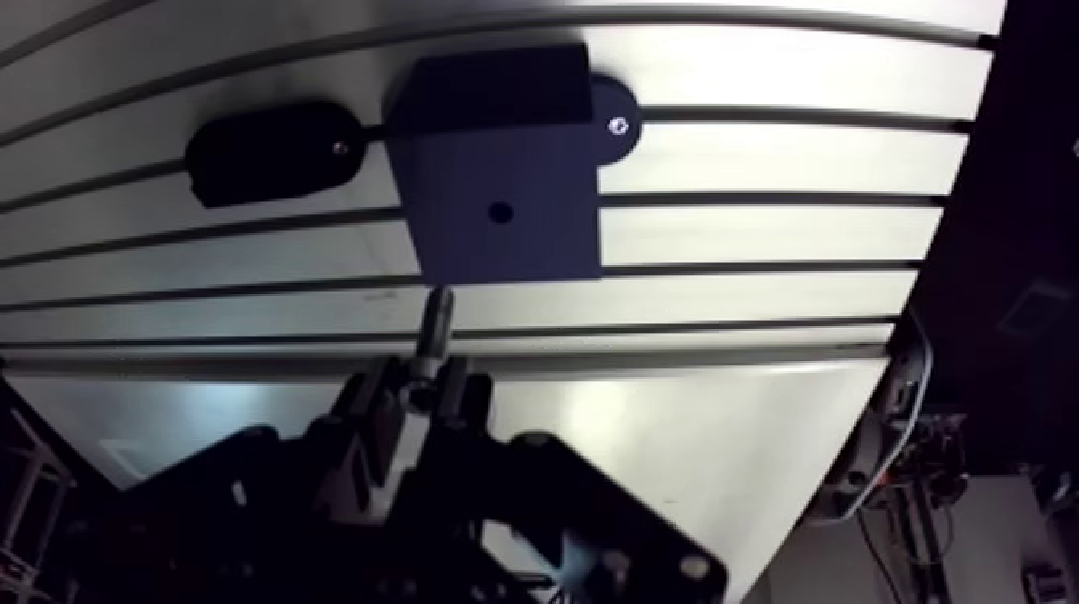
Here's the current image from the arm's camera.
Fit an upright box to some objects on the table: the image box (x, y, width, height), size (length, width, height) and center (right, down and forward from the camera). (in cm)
- dark blue block: [387, 45, 214, 239], [7.3, 7.3, 7.1], [-1.4, -6.1, 25.2] cm
- black plastic bracket: [185, 101, 183, 106], [9.9, 3.8, 2.7], [-13.3, -7.4, 27.7] cm

